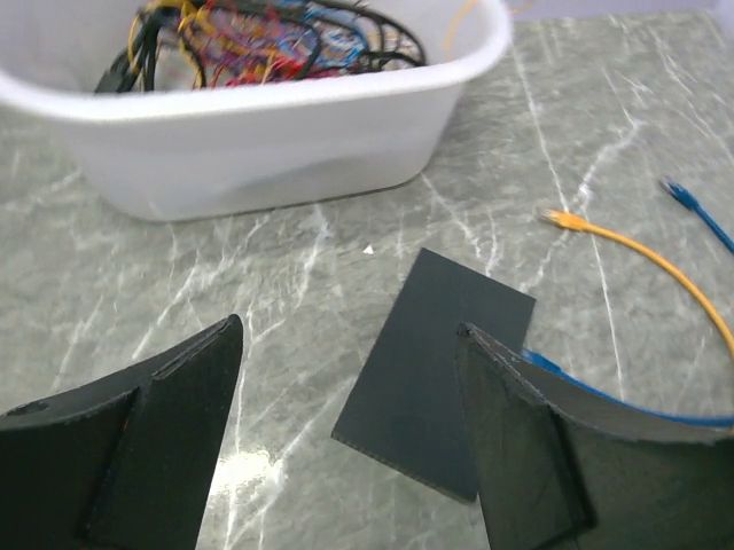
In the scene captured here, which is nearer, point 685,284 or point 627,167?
point 685,284

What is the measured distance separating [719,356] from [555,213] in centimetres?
18.0

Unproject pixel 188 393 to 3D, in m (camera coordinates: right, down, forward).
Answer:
(-0.042, 0.028, 0.106)

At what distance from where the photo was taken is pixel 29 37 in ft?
1.029

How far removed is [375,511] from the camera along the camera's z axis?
28.9cm

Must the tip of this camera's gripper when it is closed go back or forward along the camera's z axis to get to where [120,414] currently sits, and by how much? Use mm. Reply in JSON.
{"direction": "back", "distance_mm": 72}

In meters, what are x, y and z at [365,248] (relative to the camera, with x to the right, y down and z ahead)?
(0.000, -0.025, 0.383)

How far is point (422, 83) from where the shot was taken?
26.8 centimetres

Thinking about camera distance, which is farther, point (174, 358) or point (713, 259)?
point (713, 259)

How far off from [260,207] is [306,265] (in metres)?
0.064

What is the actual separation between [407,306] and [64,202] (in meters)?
0.296

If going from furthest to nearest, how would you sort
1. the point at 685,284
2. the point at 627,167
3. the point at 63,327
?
the point at 627,167
the point at 685,284
the point at 63,327

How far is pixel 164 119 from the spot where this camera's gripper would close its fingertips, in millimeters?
172

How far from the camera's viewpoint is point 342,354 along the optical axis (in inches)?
13.24

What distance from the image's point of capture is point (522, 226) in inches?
16.30

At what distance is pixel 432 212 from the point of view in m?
0.410

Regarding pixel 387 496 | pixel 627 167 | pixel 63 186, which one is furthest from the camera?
pixel 627 167

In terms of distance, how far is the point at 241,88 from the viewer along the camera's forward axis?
0.246m

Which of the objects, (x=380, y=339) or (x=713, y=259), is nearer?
(x=380, y=339)

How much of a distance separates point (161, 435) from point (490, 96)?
50.0 cm

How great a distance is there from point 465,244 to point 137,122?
0.269 metres

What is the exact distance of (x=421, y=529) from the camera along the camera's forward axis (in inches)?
11.29

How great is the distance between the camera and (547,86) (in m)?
0.517

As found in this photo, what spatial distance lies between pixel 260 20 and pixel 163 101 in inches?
9.08

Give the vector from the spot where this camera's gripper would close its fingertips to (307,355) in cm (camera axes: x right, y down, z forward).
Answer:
(-3.7, 4.0, 18.3)

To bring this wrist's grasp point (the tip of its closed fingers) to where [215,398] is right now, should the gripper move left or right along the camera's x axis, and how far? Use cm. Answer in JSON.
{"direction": "left", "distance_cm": 3.6}

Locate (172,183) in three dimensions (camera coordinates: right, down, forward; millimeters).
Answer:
(-136, -66, 315)
